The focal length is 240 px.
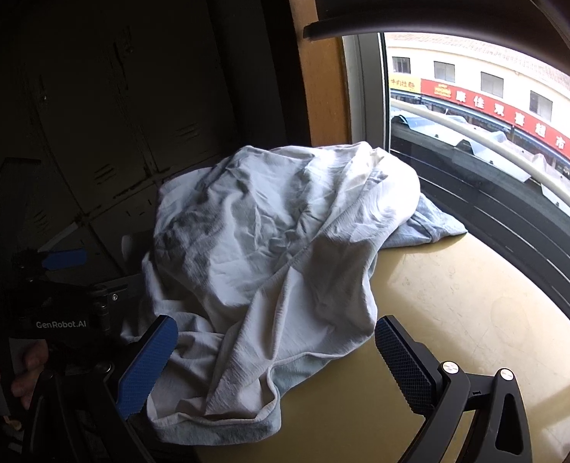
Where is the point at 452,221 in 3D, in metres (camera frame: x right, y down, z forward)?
(0.216, -0.017, 0.250)

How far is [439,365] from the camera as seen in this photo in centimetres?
6.1

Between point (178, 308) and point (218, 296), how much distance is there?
0.047 m

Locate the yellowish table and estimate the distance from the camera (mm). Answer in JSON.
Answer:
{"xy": [451, 312], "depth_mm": 166}

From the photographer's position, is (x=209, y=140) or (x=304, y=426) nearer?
(x=304, y=426)

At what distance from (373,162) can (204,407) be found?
1.079 ft

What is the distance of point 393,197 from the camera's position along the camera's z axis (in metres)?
0.234

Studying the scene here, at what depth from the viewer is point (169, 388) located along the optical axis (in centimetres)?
13.6

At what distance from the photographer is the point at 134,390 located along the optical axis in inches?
2.17

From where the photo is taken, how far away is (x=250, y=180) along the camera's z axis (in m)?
0.283

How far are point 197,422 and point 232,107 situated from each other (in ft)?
2.653

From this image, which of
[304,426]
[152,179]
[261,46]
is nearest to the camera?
[304,426]

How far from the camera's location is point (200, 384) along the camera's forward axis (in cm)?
13.2

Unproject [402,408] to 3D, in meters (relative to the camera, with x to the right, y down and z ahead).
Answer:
(0.085, 0.121, 0.115)

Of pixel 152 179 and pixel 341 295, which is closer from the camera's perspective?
pixel 341 295

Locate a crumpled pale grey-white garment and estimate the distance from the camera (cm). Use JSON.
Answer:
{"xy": [279, 254], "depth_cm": 24.9}

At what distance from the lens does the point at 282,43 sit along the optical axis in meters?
0.361

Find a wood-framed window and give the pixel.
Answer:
(470, 139)

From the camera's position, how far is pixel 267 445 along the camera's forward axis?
0.110m

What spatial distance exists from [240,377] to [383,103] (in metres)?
0.533
